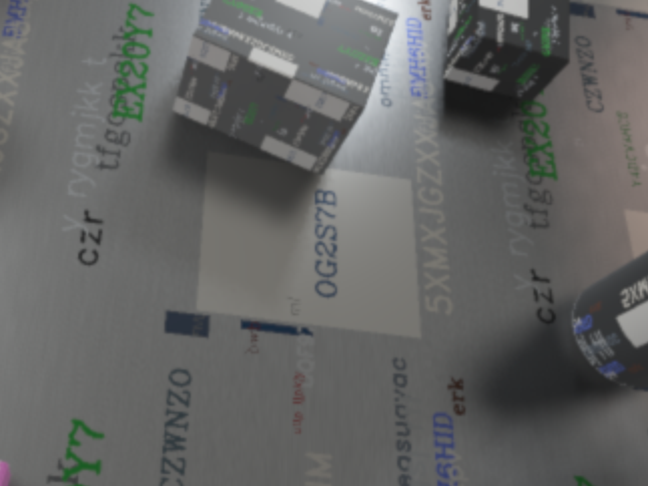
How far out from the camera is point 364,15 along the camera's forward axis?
412 millimetres

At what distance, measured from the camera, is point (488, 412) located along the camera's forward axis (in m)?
0.43

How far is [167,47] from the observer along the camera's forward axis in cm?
45.4

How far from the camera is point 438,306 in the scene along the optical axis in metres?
0.44

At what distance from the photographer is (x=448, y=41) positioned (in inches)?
19.99

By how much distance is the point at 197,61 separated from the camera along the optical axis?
0.40 metres
